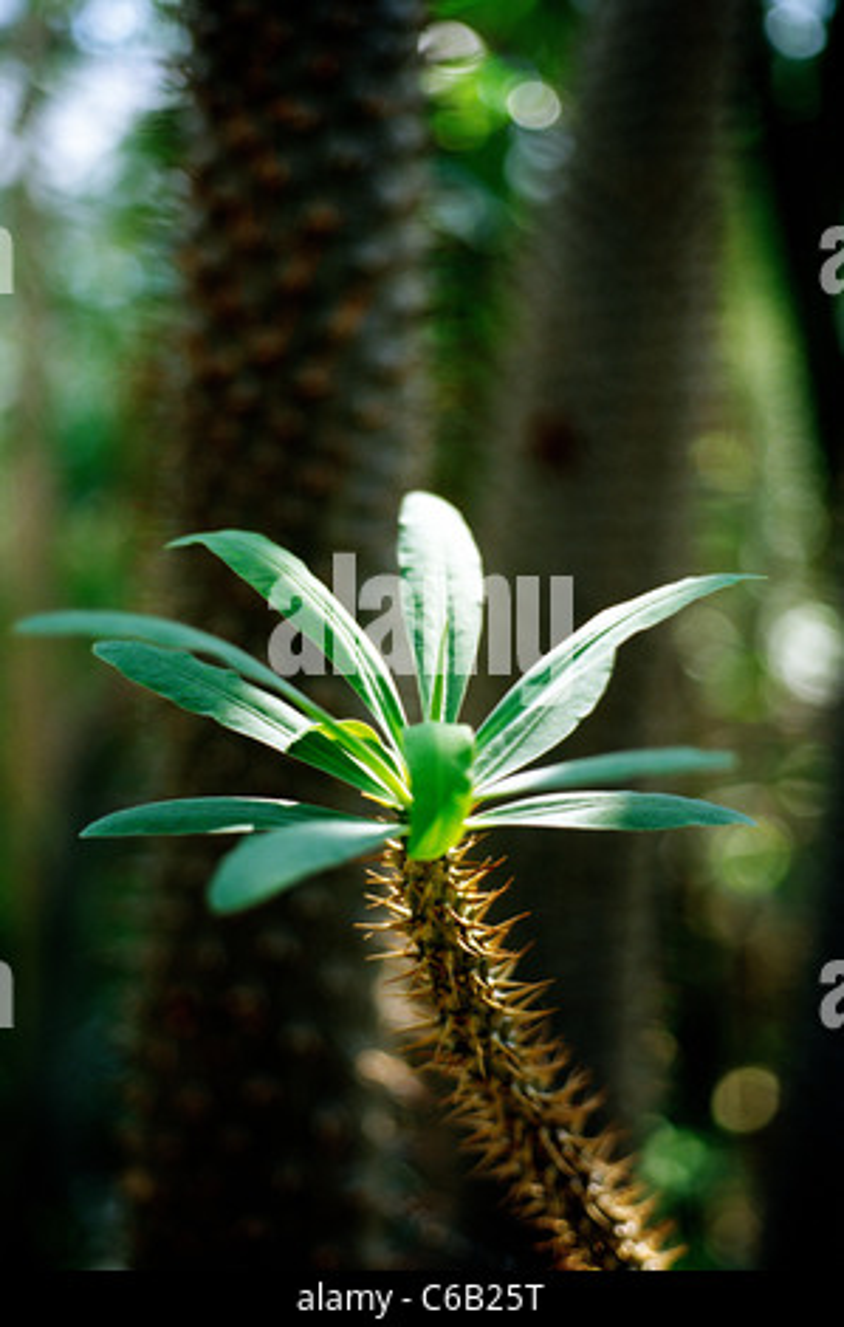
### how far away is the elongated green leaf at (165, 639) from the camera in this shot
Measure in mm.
It's 499 millimeters away.

